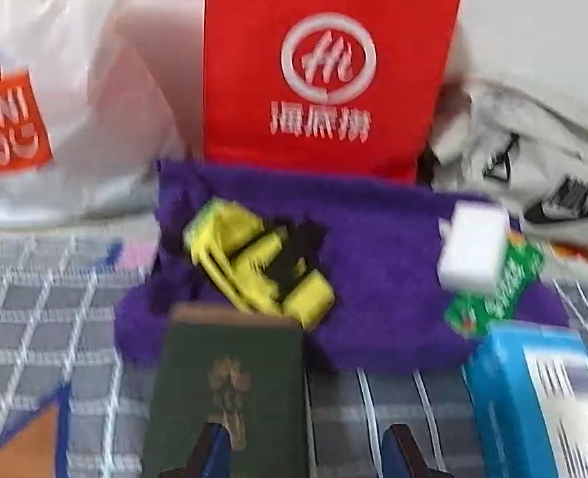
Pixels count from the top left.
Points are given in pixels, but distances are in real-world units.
| the point at (233,87) distance from the point at (64,368) | 11.1 in. |
| camera depth of the point at (64,368) | 10.1 in. |
| the point at (215,18) distance from viewpoint | 13.4 in. |
| farther from lens, the point at (586,472) or the point at (51,115) | The point at (51,115). |
| which farther the point at (233,87) or the point at (301,378) | The point at (233,87). |
| the point at (479,304) camera depth | 13.3 in. |
| Euclidean the point at (51,115)–the point at (215,18) | 6.3 in. |
